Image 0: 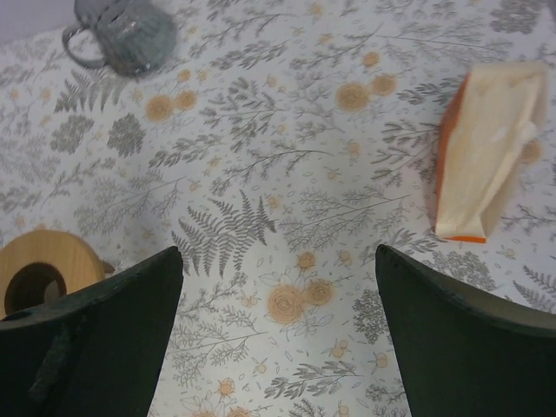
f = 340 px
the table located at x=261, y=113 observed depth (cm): 44.2
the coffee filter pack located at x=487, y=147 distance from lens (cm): 28.6
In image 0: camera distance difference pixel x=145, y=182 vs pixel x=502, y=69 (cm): 17.8
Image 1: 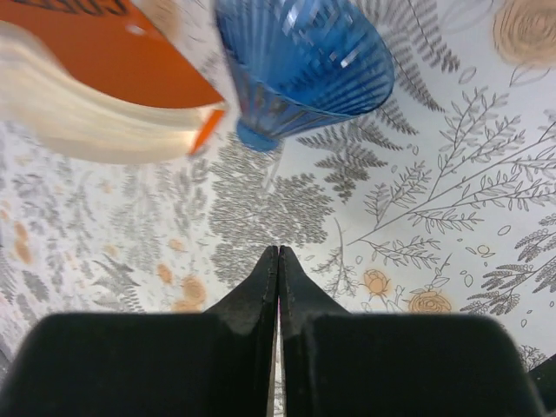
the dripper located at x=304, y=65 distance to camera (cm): 21.1
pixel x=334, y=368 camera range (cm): 3.0
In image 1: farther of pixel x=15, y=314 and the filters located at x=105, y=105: pixel x=15, y=314
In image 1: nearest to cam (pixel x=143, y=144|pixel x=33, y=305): pixel x=143, y=144
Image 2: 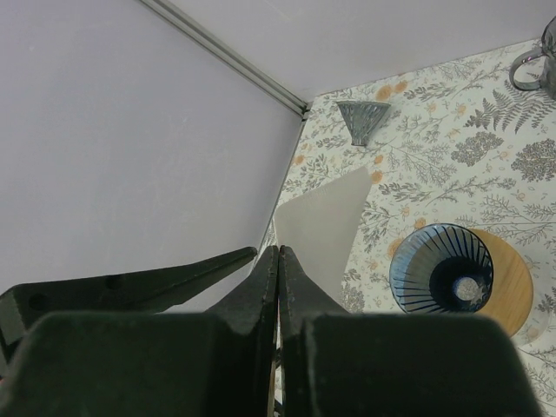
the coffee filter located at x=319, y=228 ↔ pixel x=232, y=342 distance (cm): 11.3
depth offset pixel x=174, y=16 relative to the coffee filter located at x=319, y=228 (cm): 58.9
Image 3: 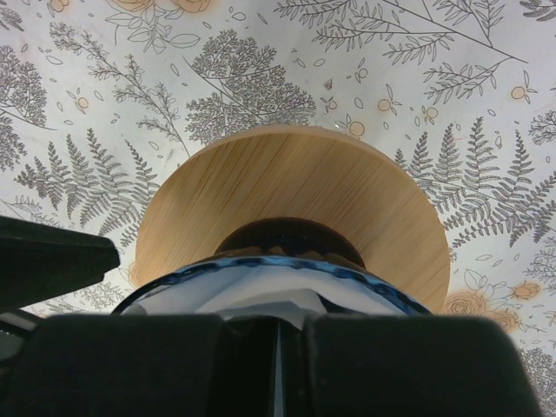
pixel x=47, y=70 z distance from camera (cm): 24.3
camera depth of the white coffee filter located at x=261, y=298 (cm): 8.5
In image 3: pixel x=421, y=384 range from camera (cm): 2.9
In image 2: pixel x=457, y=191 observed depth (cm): 52.7
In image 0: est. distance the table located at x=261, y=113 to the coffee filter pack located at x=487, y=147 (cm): 26.5
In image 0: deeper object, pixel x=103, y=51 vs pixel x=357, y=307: pixel x=103, y=51
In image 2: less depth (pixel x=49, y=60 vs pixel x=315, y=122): pixel x=49, y=60
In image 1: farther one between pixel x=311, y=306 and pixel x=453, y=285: pixel x=453, y=285
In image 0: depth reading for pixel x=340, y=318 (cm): 38.2
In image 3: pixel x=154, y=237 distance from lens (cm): 12.6
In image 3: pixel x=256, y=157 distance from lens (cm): 10.9
